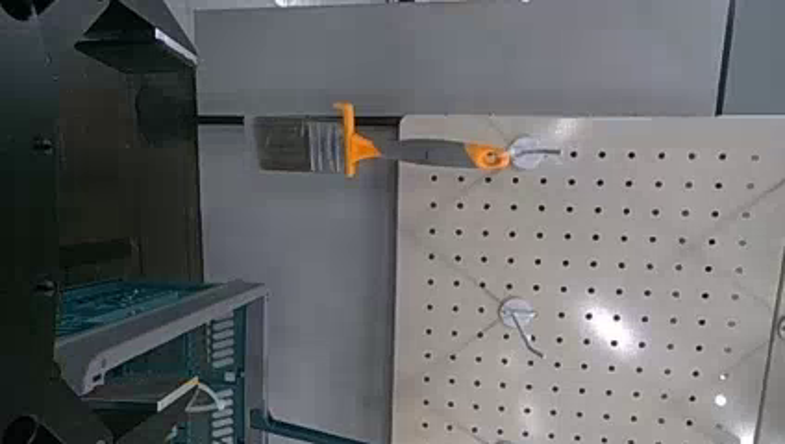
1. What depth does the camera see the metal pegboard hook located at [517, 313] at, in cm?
44 cm
